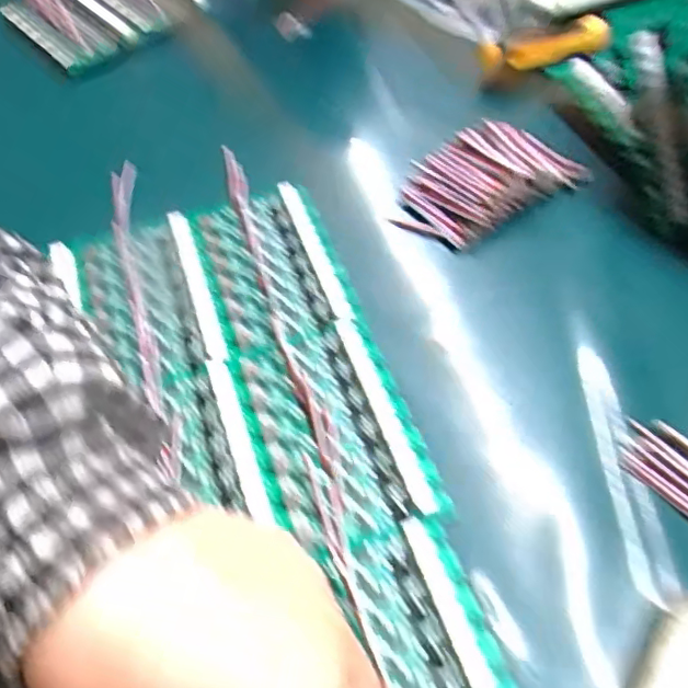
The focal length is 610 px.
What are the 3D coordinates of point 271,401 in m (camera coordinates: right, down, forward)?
(-0.033, 0.026, 0.279)

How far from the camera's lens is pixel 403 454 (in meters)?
0.261

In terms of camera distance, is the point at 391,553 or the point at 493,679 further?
the point at 391,553

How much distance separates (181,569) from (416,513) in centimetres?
11.2

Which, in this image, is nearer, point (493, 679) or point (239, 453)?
point (493, 679)

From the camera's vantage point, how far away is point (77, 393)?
0.556 feet

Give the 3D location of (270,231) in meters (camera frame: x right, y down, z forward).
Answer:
(-0.040, -0.061, 0.335)

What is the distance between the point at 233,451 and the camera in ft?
0.871

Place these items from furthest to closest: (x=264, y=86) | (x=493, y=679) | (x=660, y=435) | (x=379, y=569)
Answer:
(x=264, y=86) > (x=660, y=435) > (x=379, y=569) > (x=493, y=679)

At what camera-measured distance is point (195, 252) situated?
328mm

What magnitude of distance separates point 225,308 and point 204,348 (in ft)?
0.086

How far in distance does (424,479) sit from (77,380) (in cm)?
14.4

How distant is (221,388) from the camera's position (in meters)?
0.283

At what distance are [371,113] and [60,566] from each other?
0.514 meters

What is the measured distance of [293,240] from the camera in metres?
0.329

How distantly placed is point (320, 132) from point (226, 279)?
14.62 inches

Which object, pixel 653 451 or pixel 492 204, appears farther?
pixel 492 204

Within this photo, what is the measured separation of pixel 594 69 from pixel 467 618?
316 mm

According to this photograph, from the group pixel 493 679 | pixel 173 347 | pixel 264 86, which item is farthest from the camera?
pixel 264 86

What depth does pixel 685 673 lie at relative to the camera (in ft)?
0.654

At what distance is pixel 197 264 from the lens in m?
0.323

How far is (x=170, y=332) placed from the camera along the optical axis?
0.993ft

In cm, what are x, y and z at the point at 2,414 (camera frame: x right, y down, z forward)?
(-8.6, 1.8, 15.6)
